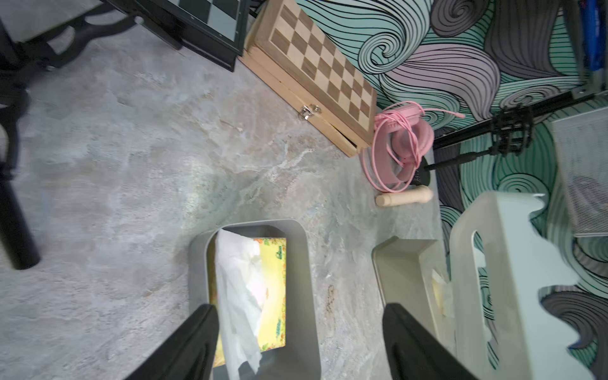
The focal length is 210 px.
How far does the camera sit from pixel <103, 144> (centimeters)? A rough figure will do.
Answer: 23 centimeters
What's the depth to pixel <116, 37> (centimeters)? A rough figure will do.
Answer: 25 centimeters
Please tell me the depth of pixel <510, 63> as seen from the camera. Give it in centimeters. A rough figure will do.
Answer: 51 centimeters
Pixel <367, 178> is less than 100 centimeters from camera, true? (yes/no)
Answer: Yes
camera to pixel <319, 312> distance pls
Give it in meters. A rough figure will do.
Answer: 0.36 meters
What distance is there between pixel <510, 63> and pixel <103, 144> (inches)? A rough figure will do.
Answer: 32 inches
